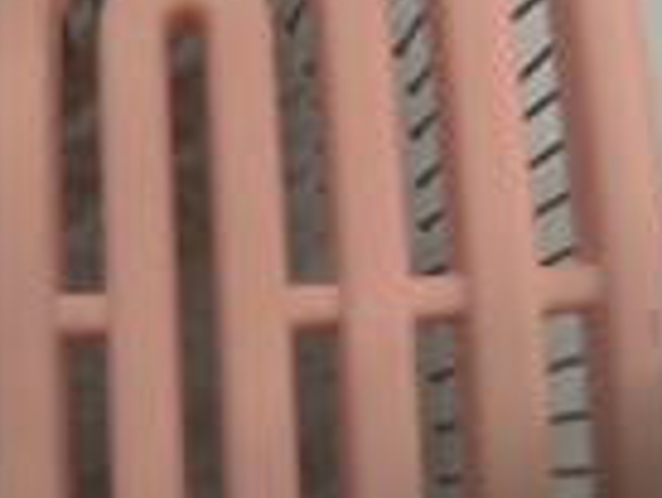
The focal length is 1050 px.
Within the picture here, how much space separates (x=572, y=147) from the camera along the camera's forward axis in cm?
8.4

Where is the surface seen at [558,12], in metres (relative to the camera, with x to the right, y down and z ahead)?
(0.017, -0.018, 0.085)

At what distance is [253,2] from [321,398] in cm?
4.8

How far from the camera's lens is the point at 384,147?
3.17 inches

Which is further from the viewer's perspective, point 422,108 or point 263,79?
point 422,108

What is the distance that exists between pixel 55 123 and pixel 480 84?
3.2 cm

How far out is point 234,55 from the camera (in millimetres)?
81

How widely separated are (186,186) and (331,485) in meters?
0.037

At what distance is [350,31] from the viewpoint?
8.3 cm

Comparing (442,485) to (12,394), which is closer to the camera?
(12,394)

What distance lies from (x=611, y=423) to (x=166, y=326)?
1.29 inches

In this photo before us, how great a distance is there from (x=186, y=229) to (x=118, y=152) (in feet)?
0.086

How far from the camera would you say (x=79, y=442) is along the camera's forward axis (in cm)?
10.9

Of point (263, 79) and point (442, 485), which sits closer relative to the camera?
point (263, 79)

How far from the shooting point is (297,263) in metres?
0.118

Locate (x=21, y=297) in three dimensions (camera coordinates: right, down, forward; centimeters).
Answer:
(-2.2, 0.3, 7.3)

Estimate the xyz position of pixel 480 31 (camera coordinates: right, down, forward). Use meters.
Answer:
(0.011, -0.016, 0.083)

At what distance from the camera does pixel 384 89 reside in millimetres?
82

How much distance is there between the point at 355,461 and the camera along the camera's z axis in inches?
3.03

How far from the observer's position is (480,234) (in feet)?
0.259
